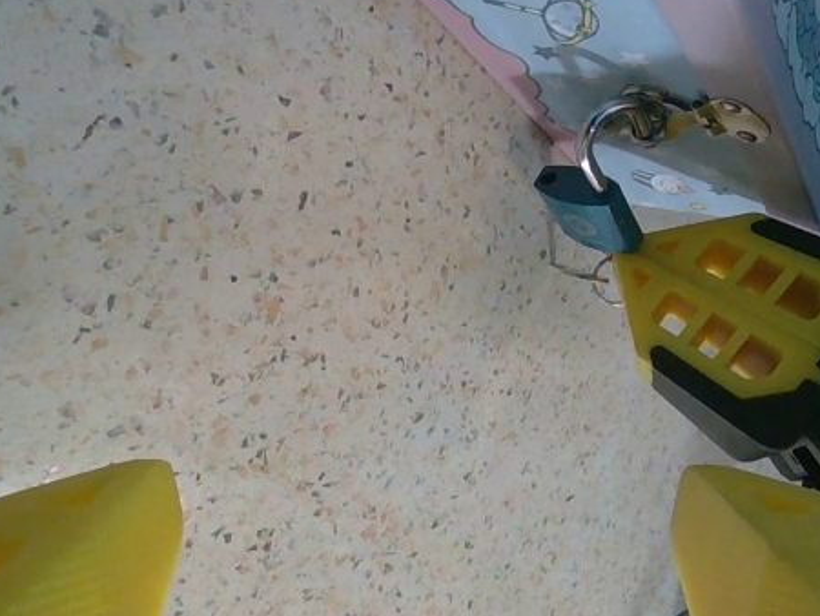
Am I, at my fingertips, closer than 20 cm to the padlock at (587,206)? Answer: yes
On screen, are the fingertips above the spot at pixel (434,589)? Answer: yes
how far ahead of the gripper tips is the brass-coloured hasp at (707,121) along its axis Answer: roughly 9.5 cm
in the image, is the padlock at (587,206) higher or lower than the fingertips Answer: higher
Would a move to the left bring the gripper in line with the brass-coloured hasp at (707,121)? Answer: no
